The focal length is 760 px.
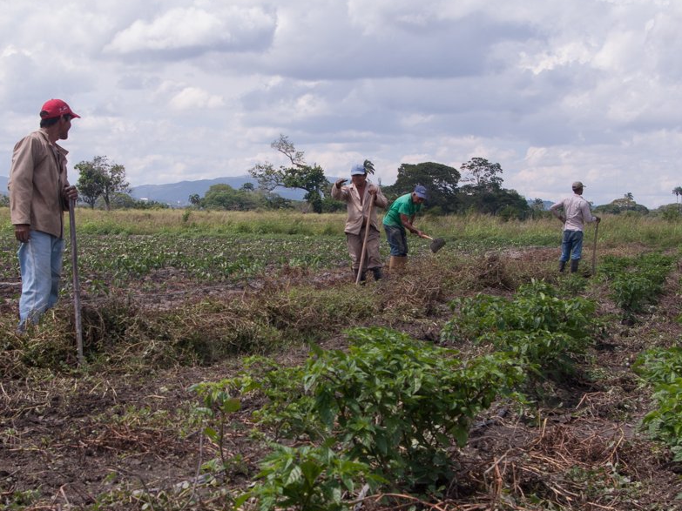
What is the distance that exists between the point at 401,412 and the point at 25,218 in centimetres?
396

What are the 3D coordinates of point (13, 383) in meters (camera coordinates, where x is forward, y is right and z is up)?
(5.29, -2.35, -0.92)

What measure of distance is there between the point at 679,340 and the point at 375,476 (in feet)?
18.6

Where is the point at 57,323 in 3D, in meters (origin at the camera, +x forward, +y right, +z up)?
(6.01, -2.30, -0.55)

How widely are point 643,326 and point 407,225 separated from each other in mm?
3537

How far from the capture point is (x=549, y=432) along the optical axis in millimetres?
4812

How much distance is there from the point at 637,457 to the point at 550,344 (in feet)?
3.62

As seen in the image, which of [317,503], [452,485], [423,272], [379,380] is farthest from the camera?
[423,272]

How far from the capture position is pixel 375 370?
3.28 m

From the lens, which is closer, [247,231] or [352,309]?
[352,309]

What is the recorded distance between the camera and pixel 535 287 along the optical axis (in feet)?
23.9

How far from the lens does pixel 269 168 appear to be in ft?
186

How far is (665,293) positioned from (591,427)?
788cm

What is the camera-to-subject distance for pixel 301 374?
3448 mm

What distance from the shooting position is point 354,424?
10.5 ft

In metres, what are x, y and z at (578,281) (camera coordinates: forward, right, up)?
(11.54, 3.55, -0.39)

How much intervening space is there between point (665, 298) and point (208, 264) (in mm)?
8401

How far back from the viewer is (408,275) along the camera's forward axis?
10352mm

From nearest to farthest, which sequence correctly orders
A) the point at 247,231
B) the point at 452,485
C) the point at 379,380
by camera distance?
the point at 379,380 → the point at 452,485 → the point at 247,231

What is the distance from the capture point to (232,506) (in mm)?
3372

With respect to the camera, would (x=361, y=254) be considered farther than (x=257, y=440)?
Yes

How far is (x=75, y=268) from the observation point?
5.90 metres

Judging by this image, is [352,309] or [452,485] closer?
[452,485]
